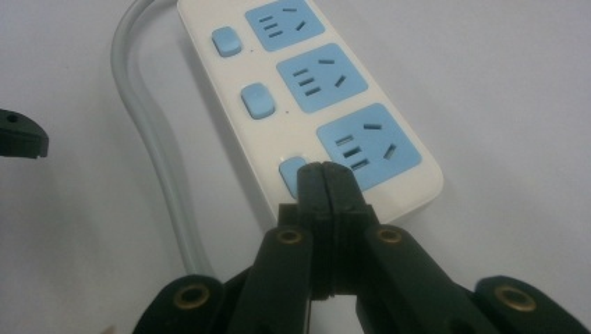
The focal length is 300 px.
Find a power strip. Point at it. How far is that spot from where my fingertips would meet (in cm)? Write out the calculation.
Where the fingertips would meet: pixel (318, 184), depth ≈ 11.2 cm
Power strip: pixel (311, 110), depth ≈ 13.7 cm
Ahead = object depth - fingertip depth = 13.7 - 11.2 = 2.5 cm
Right of the fingertips ≈ -0.1 cm
Down from the fingertips ≈ -3.2 cm
Distance = √(ahead² + right² + down²) = √(2.5² + (-0.1)² + (-3.2)²) = 4.1 cm
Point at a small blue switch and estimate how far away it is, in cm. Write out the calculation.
Position in the image: (226, 41)
Edges: (216, 46), (237, 36)
Size in the image = √((237 - 216)² + (46 - 36)²) = 23 px
Real size ≈ 1.2 cm
Distance from the camera = focal length × real size / size in the image = 300 × 1.2 / 23 = 15.7 cm
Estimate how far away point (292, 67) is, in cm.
14.8
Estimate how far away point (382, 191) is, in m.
0.12
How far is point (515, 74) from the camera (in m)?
0.18
